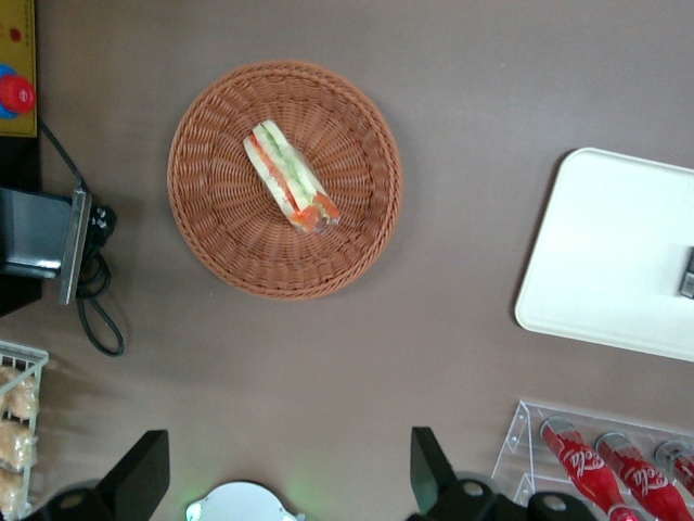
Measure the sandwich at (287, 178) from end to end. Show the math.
Actual size ≈ 15.1 cm
Edges: (253, 128), (322, 228)
Apparent size = sqrt((322 - 253)^2 + (228 - 128)^2) = 121 px
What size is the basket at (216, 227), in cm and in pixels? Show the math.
Actual size ≈ 29.1 cm
Edges: (284, 62), (284, 299)
Apparent size = 299 - 62 = 237 px
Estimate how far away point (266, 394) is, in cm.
66.6
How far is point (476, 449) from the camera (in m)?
0.691
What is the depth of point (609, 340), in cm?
63.4
